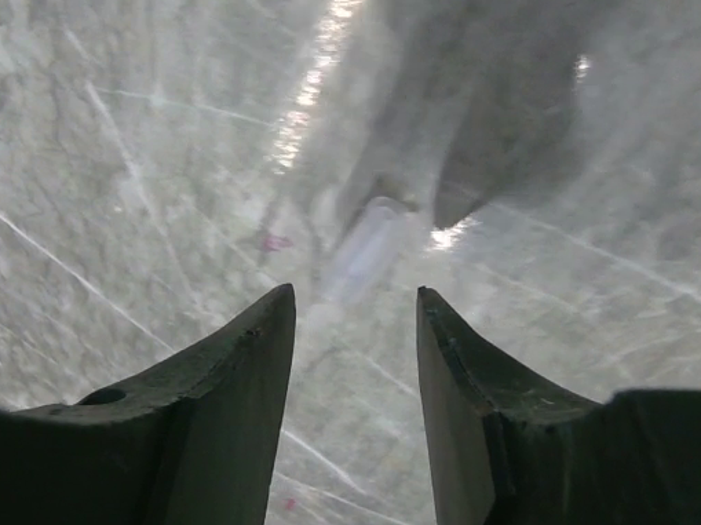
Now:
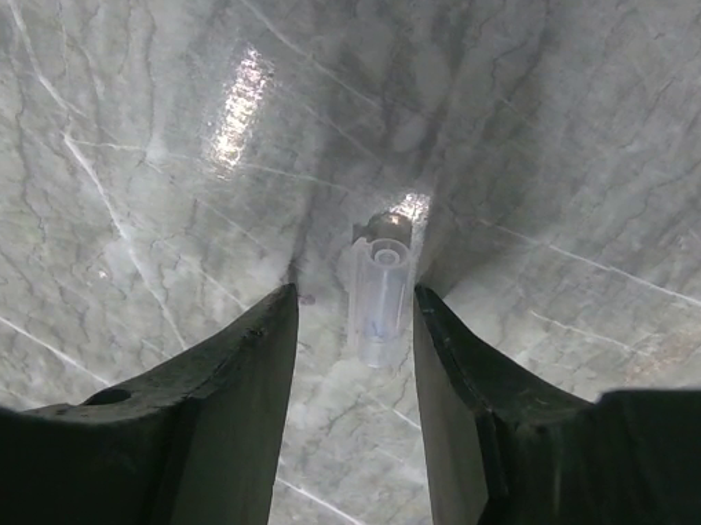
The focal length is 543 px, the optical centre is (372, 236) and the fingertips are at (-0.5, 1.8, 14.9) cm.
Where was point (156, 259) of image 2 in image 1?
[160, 197]
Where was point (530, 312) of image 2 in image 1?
[480, 265]
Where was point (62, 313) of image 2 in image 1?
[86, 243]
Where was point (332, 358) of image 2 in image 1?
[308, 301]
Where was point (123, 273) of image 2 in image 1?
[134, 209]
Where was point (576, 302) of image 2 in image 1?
[521, 258]
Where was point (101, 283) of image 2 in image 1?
[117, 217]
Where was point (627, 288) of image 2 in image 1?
[566, 247]
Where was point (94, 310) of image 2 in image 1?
[111, 242]
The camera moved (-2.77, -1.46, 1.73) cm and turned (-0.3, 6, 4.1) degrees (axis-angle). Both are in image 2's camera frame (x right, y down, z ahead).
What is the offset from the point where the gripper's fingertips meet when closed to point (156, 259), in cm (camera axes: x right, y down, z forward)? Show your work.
Match in image 1: (160, 197)
Lens distortion: small
Without the rotation = (160, 197) rotated by (0.3, -6, -4.1) degrees = (89, 210)
Disparity in x = 89 − 156 = -67 px
Pixels from centre = 89 − 372 = -283 px
Depth = (focal length × move right − pixels from centre × move ahead) / disparity = (543 × (-2.77) − (-283) × 1.73) / (-67) = (-1504.11 − (-489.59)) / (-67) = -1014.52 / (-67) = 15.1 cm
Right of the camera = (x − centre x) × depth / focal length = (156 − 372) × 15.1 / 543 = -6.0 cm
Down from the camera = (y − centre y) × depth / focal length = (259 − 236) × 15.1 / 543 = 0.6 cm
Offset = (right, down, depth) − fingertips = (-6.0, 0.6, 15.1) − (-0.5, 1.8, 14.9) = (-5.5, -1.2, 0.2) cm
Between the fingers? no
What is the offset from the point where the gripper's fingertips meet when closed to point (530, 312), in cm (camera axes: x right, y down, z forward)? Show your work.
Match in image 1: (480, 265)
Lens distortion: small
Without the rotation = (480, 265) rotated by (0.3, -6, -4.1) degrees = (424, 256)
Disparity in x = 424 − 530 = -106 px
Pixels from centre = 424 − 372 = 52 px
Depth = (focal length × move right − pixels from centre × move ahead) / disparity = (543 × (-2.77) − 52 × 1.73) / (-106) = (-1504.11 − 89.96) / (-106) = -1594.07 / (-106) = 15.0 cm
Right of the camera = (x − centre x) × depth / focal length = (530 − 372) × 15.0 / 543 = 4.4 cm
Down from the camera = (y − centre y) × depth / focal length = (312 − 236) × 15.0 / 543 = 2.1 cm
Offset = (right, down, depth) − fingertips = (4.4, 2.1, 15.0) − (-0.5, 1.8, 14.9) = (4.9, 0.3, 0.1) cm
Between the fingers? maybe
